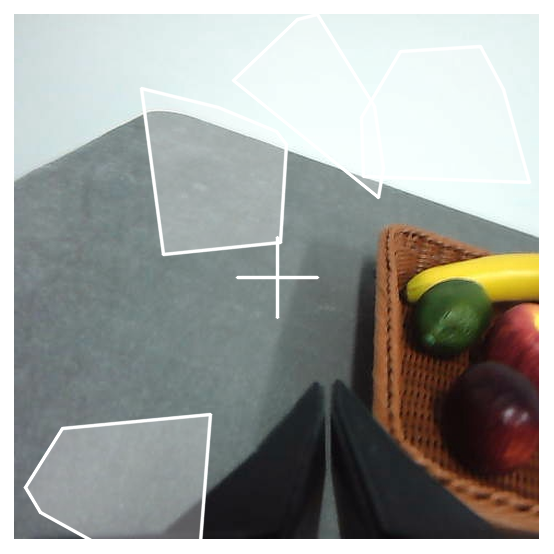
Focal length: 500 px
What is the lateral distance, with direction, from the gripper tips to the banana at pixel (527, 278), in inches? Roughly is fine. 7 inches to the right.
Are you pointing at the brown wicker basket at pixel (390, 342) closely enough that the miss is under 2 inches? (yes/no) No.
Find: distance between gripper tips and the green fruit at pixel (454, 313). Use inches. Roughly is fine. 11 inches.
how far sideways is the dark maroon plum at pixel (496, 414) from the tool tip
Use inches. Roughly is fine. 4 inches to the right.
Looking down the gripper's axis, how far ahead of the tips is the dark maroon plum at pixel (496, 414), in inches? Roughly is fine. 6 inches.
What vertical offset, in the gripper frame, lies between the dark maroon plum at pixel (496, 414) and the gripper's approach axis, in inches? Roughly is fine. 4 inches down.
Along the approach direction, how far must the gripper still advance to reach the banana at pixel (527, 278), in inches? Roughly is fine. 12 inches.
